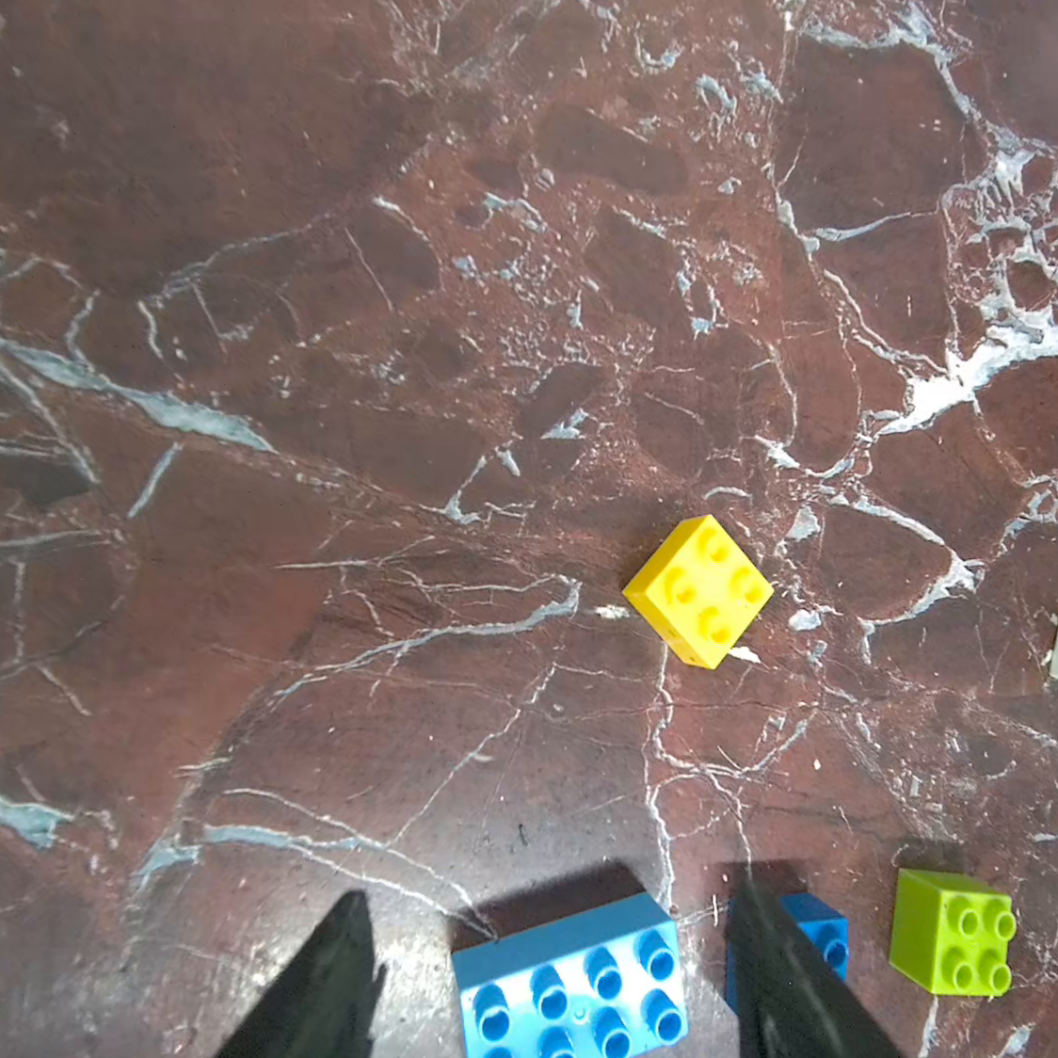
Judging from the image, how far is the yellow brick at column 701, row 592 from the blue brick at column 569, row 992 (millimeters)? Tell me briefly.
Answer: About 111 mm.
For my lab report, what is the width of the yellow brick at column 701, row 592 (millimeters)? Tell me briefly.
Answer: roughly 34 mm
